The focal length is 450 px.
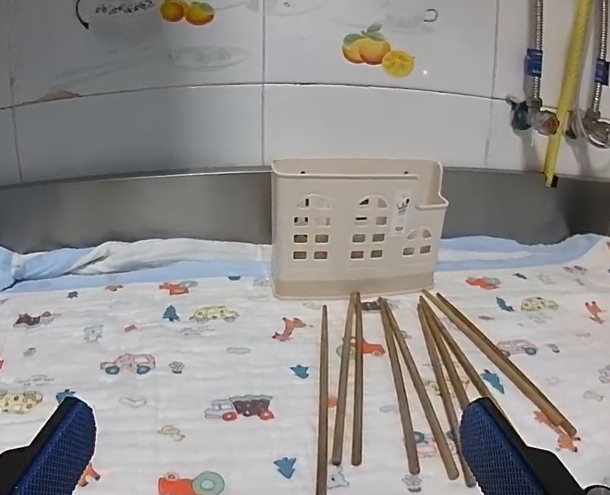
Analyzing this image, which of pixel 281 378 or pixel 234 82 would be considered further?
pixel 234 82

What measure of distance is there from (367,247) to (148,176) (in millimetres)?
279

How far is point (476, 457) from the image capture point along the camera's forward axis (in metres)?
0.099

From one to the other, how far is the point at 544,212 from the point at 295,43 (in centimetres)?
46.8

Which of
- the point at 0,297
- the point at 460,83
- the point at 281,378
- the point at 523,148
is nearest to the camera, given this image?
the point at 281,378

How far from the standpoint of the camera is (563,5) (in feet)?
1.820

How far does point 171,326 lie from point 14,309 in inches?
7.82

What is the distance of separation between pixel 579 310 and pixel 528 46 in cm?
39.0

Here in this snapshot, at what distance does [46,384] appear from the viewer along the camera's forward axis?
0.341m

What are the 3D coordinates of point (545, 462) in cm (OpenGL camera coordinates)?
(5.0, -4.3, -7.6)

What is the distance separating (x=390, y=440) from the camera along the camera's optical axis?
317 millimetres

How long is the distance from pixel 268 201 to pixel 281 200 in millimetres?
126

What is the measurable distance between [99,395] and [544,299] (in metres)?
0.505

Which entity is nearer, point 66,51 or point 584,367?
point 584,367

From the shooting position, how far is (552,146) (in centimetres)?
64.1

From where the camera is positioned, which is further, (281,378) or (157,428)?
(281,378)

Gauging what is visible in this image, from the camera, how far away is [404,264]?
50.8cm

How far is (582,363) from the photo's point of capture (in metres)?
0.398

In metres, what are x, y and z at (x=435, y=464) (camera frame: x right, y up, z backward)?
(0.097, -0.155, -0.293)

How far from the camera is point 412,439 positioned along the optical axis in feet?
1.031

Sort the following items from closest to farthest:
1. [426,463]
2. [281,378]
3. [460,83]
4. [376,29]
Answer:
[426,463]
[281,378]
[376,29]
[460,83]

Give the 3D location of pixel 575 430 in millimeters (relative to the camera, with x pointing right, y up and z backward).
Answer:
(230, -149, -311)

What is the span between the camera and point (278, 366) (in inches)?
15.48
